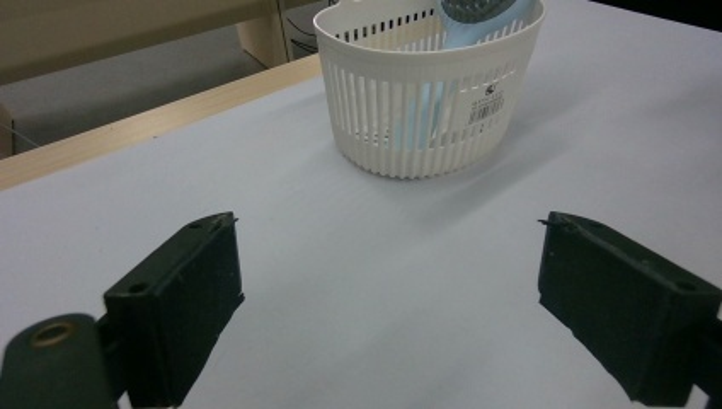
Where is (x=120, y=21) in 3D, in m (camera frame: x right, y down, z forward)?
(-0.859, -0.653, 1.304)

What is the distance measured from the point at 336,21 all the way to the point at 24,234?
272mm

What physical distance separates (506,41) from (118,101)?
2.07 m

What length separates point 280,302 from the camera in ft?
0.70

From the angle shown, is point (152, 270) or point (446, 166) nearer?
point (152, 270)

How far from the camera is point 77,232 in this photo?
261mm

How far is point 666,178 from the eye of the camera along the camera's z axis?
0.28 meters

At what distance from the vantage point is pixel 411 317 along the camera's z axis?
0.673 feet

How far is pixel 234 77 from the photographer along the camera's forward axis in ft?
6.26

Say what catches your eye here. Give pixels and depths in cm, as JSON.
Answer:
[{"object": "basket", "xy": [426, 103], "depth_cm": 22.7}]

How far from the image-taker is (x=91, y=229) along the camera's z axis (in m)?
0.26

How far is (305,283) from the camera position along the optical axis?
0.733ft

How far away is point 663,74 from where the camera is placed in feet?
1.27

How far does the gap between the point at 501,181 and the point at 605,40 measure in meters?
0.32

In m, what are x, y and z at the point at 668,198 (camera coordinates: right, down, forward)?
(0.220, -0.004, 0.263)

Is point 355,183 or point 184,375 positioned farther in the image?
point 355,183

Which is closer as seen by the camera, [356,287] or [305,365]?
[305,365]

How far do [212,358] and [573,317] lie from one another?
178 mm
